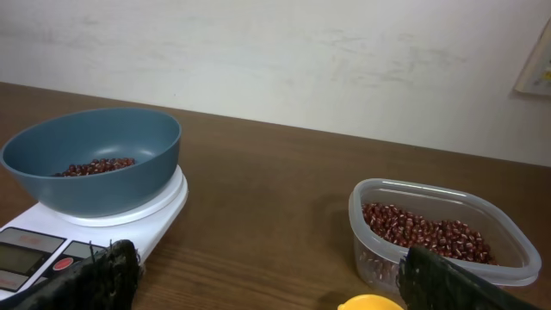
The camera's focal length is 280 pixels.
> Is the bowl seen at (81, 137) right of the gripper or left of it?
left
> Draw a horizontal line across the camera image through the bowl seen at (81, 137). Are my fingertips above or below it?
below
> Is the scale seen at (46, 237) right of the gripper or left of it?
left
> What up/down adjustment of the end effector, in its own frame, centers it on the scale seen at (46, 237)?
0.121 m down
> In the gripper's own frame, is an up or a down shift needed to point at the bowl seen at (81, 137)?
down
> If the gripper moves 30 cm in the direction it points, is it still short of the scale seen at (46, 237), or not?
no
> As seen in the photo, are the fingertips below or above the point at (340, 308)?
above
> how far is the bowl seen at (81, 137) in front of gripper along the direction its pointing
0.260 m
